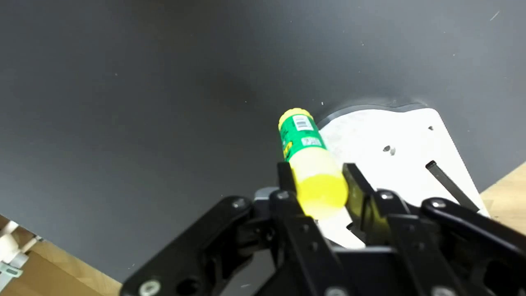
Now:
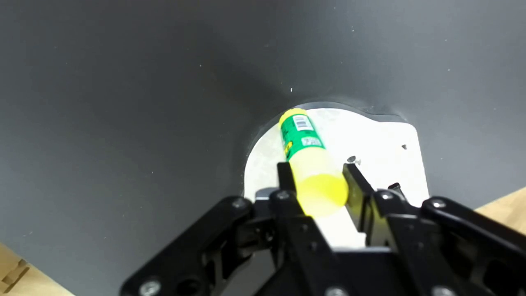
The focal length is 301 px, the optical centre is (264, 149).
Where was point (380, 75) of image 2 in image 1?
[394, 73]
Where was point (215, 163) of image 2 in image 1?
[269, 176]
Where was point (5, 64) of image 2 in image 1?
[98, 133]
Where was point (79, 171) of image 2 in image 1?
[162, 205]
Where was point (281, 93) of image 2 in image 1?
[313, 107]
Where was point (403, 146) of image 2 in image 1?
[430, 128]
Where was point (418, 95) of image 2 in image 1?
[432, 82]
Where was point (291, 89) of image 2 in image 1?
[321, 103]
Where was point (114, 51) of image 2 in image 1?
[176, 104]
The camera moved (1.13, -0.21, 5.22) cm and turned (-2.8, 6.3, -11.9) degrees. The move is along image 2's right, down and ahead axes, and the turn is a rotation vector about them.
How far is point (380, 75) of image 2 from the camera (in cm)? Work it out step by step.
Same point in image 1: (394, 73)
Lens distortion: small
With the camera's turn undone = (394, 73) rotated by (2.8, -6.3, 11.9) degrees = (371, 85)
Shift in y = 85 − 75 = 10 px
Pixels from centre = 85 − 149 = -64 px
Depth = (focal length × move down − pixels from centre × move ahead) ÷ shift = (301 × (-0.21) − (-64) × 5.22) ÷ 10 = (-63.21 − (-334.08)) ÷ 10 = 270.87 ÷ 10 = 27.1 cm
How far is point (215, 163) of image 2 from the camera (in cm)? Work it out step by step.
Same point in image 1: (269, 176)
Lens distortion: small
With the camera's turn undone = (269, 176) rotated by (2.8, -6.3, 11.9) degrees = (232, 158)
Shift in x = 232 − 215 = 17 px
Pixels from centre = 232 − 264 = -32 px
Depth = (focal length × move right − pixels from centre × move ahead) ÷ shift = (301 × 1.13 − (-32) × 5.22) ÷ 17 = (340.13 − (-167.04)) ÷ 17 = 507.17 ÷ 17 = 29.8 cm
